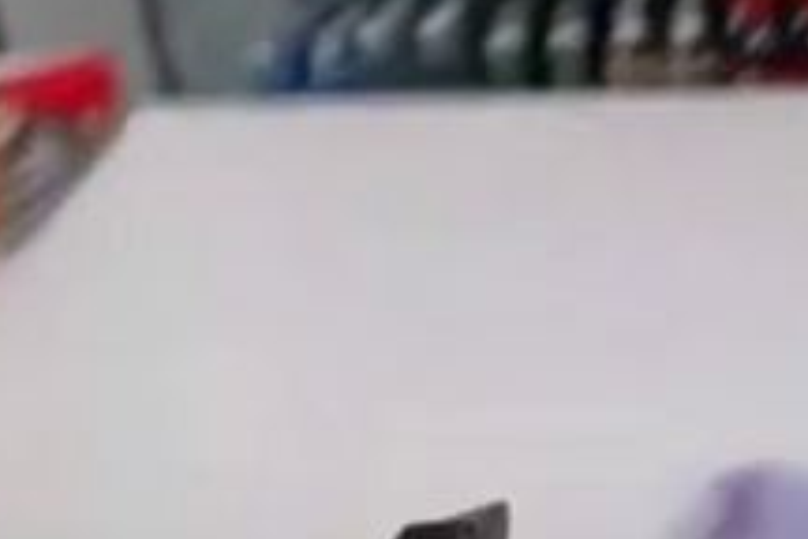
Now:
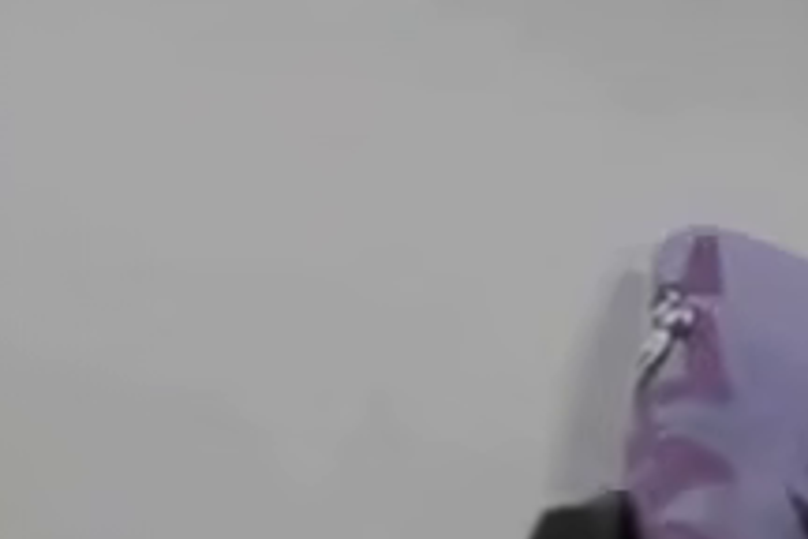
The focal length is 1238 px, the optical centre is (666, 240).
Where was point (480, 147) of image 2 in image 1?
[554, 401]
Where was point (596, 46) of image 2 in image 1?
[650, 268]
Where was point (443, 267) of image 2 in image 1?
[531, 536]
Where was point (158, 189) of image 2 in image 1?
[275, 506]
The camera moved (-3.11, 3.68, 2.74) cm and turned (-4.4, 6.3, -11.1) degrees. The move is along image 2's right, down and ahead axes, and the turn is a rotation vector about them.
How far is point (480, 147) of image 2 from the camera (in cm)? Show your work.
In image 1: (554, 401)
Lens distortion: small
Corrected for the turn = (554, 401) rotated by (4.4, -6.3, 11.1) degrees = (397, 269)
Parallax in y = 269 - 147 = 122 px
Pixels from centre = 269 - 240 = 29 px
Depth = (focal length · move down - pixels from centre · move ahead) / parallax = (1238 · 3.68 - 29 · 2.74) / 122 = (4555.84 - 79.46) / 122 = 4476.38 / 122 = 36.7 cm
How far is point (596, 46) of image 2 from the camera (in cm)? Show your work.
In image 1: (650, 268)
Lens distortion: small
Corrected for the turn = (650, 268) rotated by (4.4, -6.3, 11.1) degrees = (518, 156)
Parallax in y = 156 - 46 = 110 px
Pixels from centre = 156 - 240 = -84 px
Depth = (focal length · move down - pixels from centre · move ahead) / parallax = (1238 · 3.68 - (-84) · 2.74) / 110 = (4555.84 - (-230.16)) / 110 = 4786 / 110 = 43.5 cm
